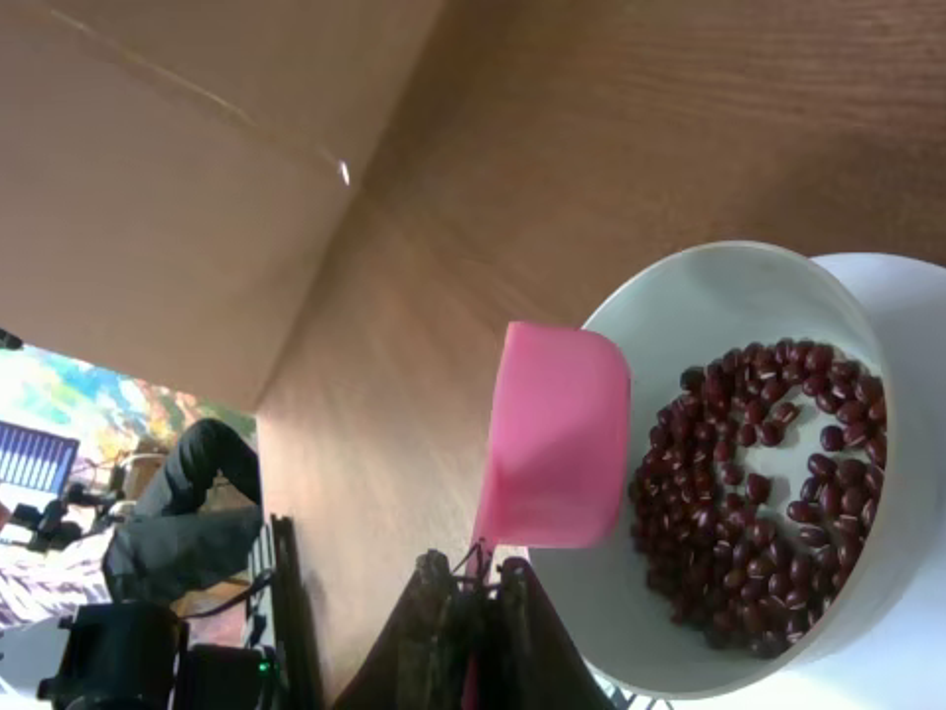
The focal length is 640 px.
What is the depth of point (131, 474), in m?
2.442
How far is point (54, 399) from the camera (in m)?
2.403
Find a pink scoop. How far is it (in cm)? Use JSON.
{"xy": [560, 395], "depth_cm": 11.8}
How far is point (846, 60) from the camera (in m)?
0.271
